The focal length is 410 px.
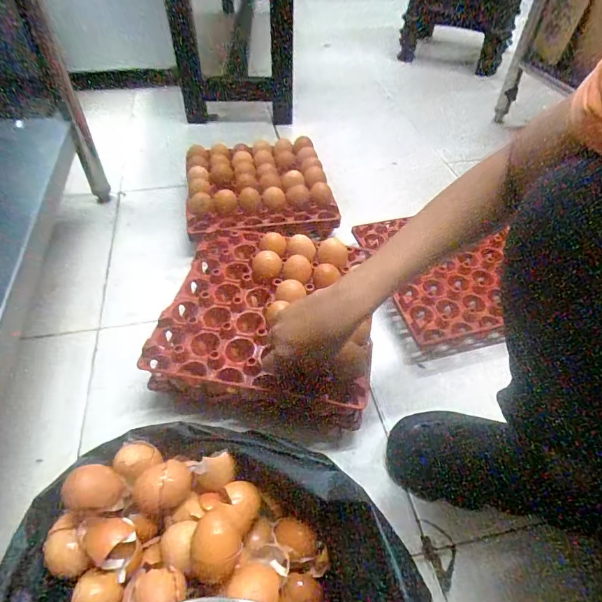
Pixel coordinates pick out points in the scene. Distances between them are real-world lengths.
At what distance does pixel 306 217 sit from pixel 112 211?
441 mm

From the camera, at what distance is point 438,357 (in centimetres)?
63.7

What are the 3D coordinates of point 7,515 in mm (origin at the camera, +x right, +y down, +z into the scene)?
(-336, 245, 464)

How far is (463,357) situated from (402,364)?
0.099 meters

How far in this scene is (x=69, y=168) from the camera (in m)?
0.789

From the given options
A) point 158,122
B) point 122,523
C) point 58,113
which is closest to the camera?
point 122,523

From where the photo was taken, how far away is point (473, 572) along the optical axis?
0.434m

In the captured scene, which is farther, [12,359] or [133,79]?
[133,79]

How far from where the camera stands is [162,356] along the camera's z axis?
1.702 ft

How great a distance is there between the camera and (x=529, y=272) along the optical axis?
36.1 centimetres

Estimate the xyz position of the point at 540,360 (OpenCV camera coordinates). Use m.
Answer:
(0.225, 0.055, 0.381)

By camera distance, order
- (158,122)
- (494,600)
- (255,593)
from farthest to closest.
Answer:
(158,122) > (494,600) > (255,593)

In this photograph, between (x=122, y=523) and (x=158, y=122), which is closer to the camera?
(x=122, y=523)

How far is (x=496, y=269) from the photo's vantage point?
68.0 cm

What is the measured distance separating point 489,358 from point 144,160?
1086 mm

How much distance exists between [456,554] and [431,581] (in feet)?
0.132

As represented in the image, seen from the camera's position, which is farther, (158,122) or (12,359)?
(158,122)

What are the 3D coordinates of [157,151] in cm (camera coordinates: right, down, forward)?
(-42.0, -43.9, 118.8)

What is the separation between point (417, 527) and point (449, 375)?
8.79 inches

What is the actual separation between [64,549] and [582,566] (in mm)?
473

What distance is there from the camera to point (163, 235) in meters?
0.882

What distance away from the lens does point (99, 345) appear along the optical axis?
2.018 feet

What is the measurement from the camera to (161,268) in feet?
2.875
